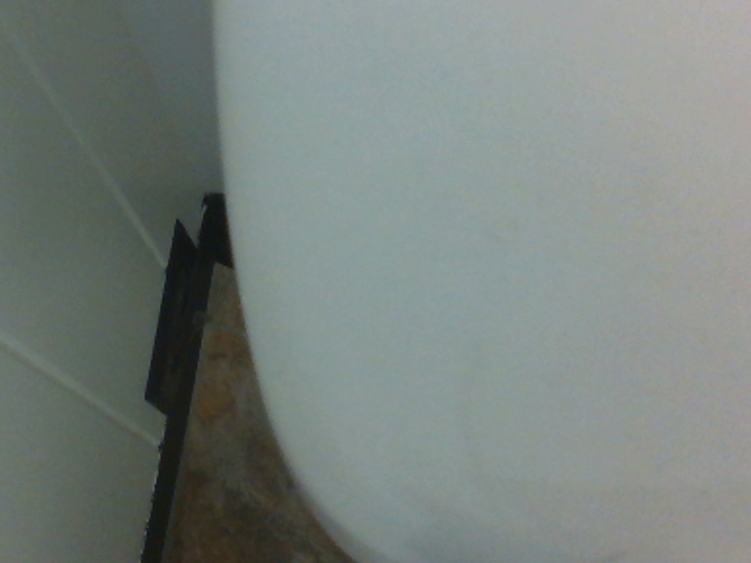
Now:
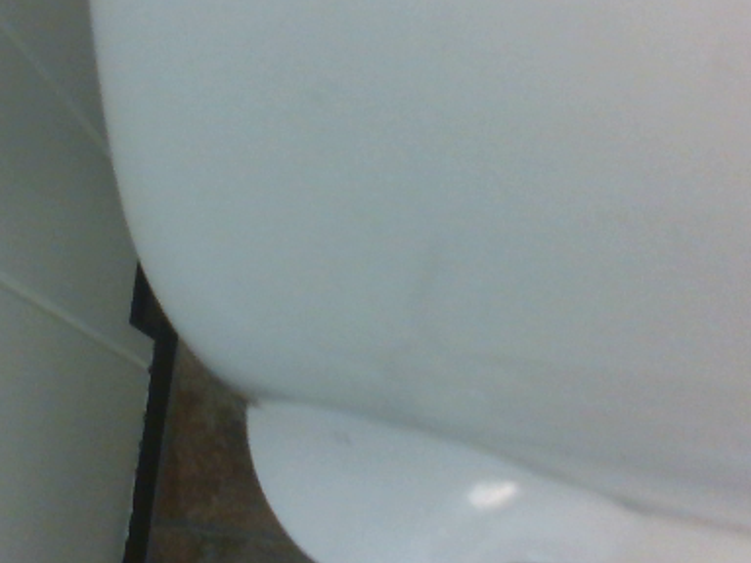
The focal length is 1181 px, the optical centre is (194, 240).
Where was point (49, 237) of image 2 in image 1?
[72, 309]
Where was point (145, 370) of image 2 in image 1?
[156, 448]
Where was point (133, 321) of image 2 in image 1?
[149, 396]
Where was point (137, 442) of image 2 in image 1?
[143, 526]
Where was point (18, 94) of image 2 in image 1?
[51, 161]
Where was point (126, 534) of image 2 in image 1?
out of view
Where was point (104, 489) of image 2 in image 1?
out of view
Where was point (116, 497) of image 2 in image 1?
out of view
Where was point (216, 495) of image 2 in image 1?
out of view
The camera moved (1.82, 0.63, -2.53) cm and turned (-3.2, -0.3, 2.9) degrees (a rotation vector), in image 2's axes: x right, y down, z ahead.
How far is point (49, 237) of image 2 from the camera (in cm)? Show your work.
In image 1: (72, 309)
Lens distortion: small
Corrected for the turn = (72, 309) rotated by (3.2, 0.3, -2.9) degrees = (80, 249)
Shift in x = 80 - 49 = 31 px
Pixels from centre = 80 - 194 = -114 px
Depth = (focal length * move right - pixels from centre * move ahead) / shift = (1181 * 1.82 - (-114) * (-2.53)) / 31 = (2149.42 - 288.42) / 31 = 1861 / 31 = 60.0 cm
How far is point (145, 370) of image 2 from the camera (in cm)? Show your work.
In image 1: (156, 448)
Lens distortion: small
Corrected for the turn = (156, 448) rotated by (3.2, 0.3, -2.9) degrees = (171, 382)
Shift in x = 171 - 145 = 26 px
Pixels from centre = 171 - 194 = -23 px
Depth = (focal length * move right - pixels from centre * move ahead) / shift = (1181 * 1.82 - (-23) * (-2.53)) / 26 = (2149.42 - 58.19) / 26 = 2091.23 / 26 = 80.4 cm
